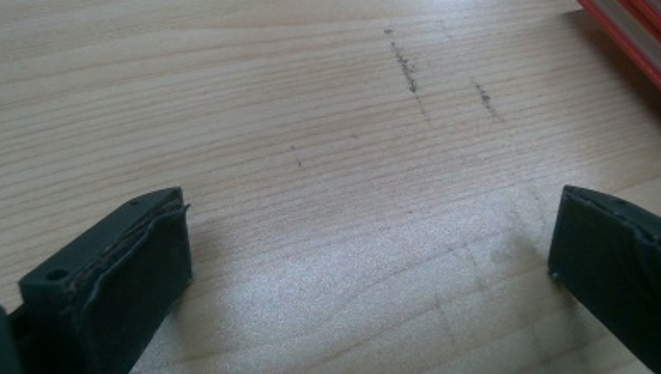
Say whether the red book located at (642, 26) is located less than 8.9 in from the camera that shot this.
Yes.
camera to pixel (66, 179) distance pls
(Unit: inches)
4.3 in.
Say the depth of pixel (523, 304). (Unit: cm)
9.3 cm.
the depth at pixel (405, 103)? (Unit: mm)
119 mm.
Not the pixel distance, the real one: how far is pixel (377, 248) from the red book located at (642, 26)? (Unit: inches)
4.1 in.
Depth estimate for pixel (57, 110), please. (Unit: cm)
12.0 cm.
